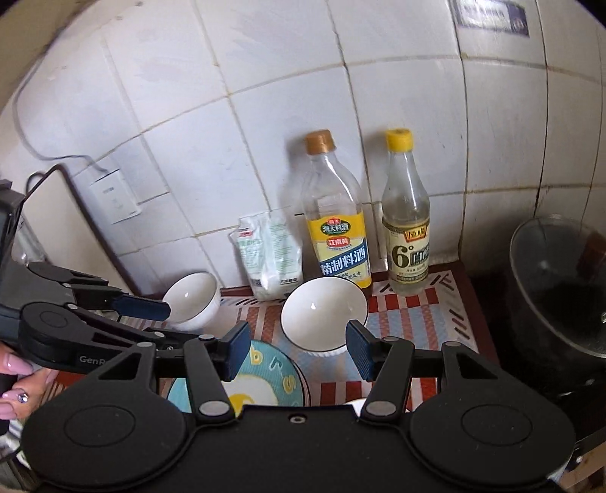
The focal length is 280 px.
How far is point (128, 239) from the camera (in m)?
0.524
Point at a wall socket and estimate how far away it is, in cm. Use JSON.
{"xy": [112, 192], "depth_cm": 45.4}
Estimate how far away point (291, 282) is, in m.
0.443
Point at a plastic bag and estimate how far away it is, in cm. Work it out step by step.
Position in the image: (266, 238)
Edge pixels: (243, 264), (301, 245)
Apparent size = sqrt((301 - 243)**2 + (264 - 245)**2) = 61 px
Actual size ~ 9.8 cm
Depth = focal length * actual size / apparent size = 280 * 9.8 / 61 = 45.0 cm
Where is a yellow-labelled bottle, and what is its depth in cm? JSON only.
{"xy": [405, 199], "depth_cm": 33.2}
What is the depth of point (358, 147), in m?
0.359
